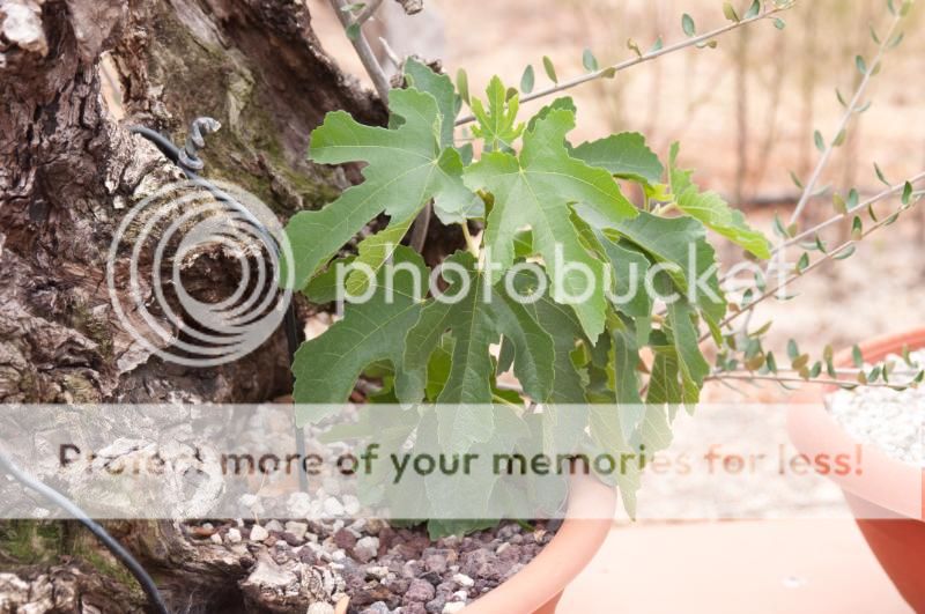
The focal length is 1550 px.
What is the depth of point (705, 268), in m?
1.19
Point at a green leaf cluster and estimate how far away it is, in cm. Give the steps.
Location: (519, 224)
Edge pixels: (294, 217), (717, 328)
Size in the image = sqrt((717 - 294)^2 + (328 - 217)^2) = 437 px
Physical size: about 32.4 cm
Distance from the camera = focal length * physical size / size in the image = 1550 * 32.4 / 437 = 114.9 cm
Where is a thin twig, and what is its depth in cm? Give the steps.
Location: (843, 121)
Edge pixels: (790, 223), (901, 13)
Size in the image = sqrt((901 - 790)^2 + (223 - 13)^2) = 238 px
Physical size: about 21.5 cm
Distance from the camera = focal length * physical size / size in the image = 1550 * 21.5 / 238 = 140.0 cm
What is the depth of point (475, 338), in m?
1.13
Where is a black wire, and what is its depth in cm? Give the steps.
Location: (267, 237)
Edge pixels: (142, 126), (305, 490)
Size in the image = sqrt((305 - 142)^2 + (490 - 126)^2) = 399 px
Physical size: about 30.9 cm
Distance from the camera = focal length * physical size / size in the image = 1550 * 30.9 / 399 = 120.0 cm
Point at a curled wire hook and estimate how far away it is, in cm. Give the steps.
Location: (197, 142)
Edge pixels: (185, 168), (208, 117)
Size in the image = sqrt((208 - 185)^2 + (168 - 117)^2) = 56 px
Physical size: about 4.2 cm
Distance from the camera = focal length * physical size / size in the image = 1550 * 4.2 / 56 = 116.2 cm
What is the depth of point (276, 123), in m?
1.33
